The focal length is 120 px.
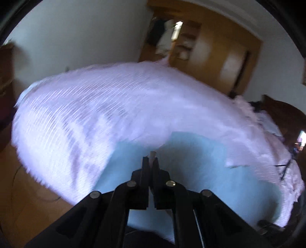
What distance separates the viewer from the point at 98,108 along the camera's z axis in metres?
0.277

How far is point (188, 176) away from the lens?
8.11 inches

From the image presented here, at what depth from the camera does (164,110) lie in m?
0.369

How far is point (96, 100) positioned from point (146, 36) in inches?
132.98

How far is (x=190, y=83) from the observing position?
0.936 metres

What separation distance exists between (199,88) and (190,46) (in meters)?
2.272

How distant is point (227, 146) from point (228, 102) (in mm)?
1005

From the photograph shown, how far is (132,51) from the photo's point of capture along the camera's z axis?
8.205 ft

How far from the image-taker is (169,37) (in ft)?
7.143

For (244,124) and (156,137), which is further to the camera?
(244,124)

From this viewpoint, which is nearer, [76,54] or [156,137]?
[156,137]

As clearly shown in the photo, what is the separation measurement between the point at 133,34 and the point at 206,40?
5.734ft

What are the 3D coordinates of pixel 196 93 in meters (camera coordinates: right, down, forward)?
(0.318, -0.248, 0.709)

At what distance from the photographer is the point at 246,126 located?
0.585 meters

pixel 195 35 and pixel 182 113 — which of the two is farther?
pixel 195 35

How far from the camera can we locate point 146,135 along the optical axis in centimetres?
25.2

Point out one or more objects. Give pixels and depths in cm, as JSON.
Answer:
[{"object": "pink sheet", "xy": [96, 107], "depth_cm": 27.9}, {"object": "pants", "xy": [191, 171], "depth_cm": 21.3}, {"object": "wooden wardrobe", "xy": [220, 47], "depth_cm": 182.9}]

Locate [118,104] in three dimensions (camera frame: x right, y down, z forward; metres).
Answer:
(-0.084, -0.073, 0.318)
